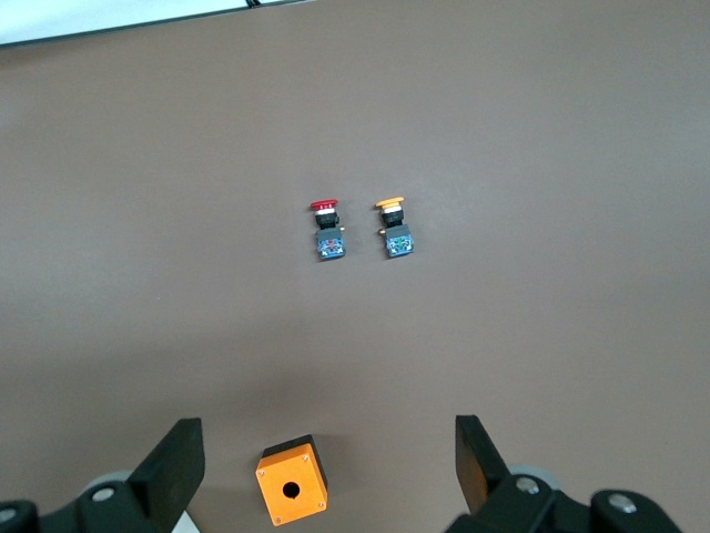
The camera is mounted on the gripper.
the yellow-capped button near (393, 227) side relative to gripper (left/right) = right
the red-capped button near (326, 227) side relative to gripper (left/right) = left
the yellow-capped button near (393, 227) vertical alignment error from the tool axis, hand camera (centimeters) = 6.6 up
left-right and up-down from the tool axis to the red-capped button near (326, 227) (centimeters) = 2.7 left and 6.6 up
